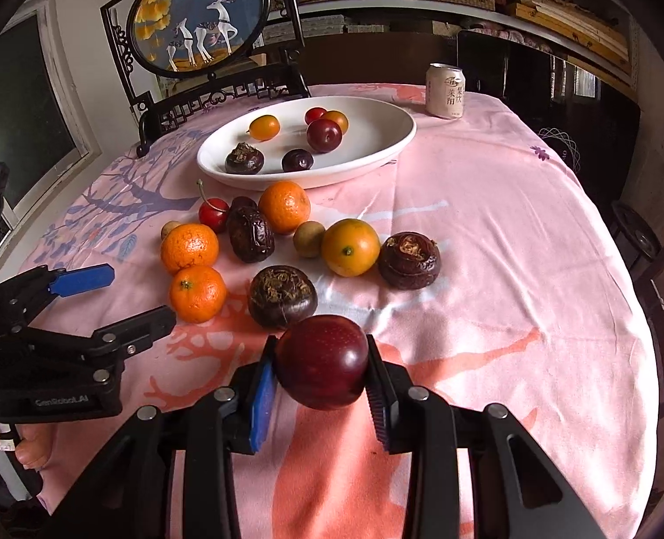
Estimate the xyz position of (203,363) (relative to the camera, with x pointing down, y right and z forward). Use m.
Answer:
(0.056, -0.076, 0.141)

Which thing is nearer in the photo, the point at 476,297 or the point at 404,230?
the point at 476,297

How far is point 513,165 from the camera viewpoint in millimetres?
247

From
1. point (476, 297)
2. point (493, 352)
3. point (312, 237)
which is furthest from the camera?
point (312, 237)

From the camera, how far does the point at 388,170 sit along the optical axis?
253mm

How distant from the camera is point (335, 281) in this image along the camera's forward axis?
6.86 inches

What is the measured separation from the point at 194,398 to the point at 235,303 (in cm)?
6.9

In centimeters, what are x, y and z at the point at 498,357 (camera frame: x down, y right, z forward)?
(4.8, 9.4, 12.5)

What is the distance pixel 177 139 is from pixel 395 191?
1.504 feet

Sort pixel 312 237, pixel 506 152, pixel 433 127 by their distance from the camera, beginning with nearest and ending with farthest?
pixel 312 237, pixel 506 152, pixel 433 127

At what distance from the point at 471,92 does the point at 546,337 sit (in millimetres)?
611

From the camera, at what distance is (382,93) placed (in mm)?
474

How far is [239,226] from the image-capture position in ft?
0.585

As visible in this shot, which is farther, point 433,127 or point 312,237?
point 433,127

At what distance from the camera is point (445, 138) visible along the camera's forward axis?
0.960 ft

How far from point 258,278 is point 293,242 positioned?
43 millimetres

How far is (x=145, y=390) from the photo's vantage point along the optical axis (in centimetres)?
12.9

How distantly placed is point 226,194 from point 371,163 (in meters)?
0.150

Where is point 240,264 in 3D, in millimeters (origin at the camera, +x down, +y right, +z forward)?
(-4, -68, 194)

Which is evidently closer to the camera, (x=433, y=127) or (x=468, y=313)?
(x=468, y=313)

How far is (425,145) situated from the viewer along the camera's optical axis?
0.934 ft

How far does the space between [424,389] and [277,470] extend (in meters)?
0.084

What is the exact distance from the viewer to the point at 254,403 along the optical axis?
72 mm
